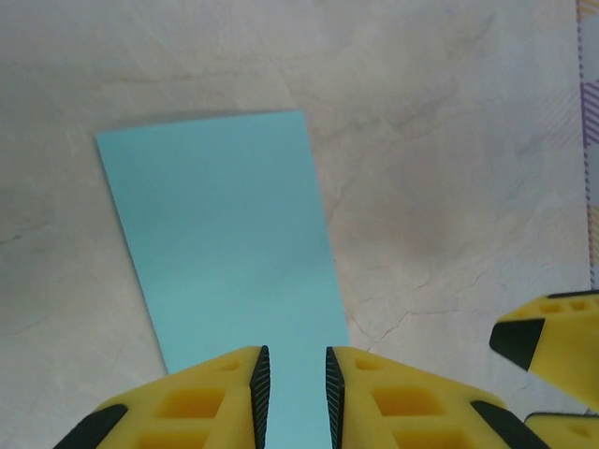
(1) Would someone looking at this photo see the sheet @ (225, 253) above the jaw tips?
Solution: yes
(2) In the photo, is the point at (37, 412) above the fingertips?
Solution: no
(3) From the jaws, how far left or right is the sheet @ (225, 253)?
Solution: 0.030 metres left
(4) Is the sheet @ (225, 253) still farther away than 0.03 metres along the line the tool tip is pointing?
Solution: yes
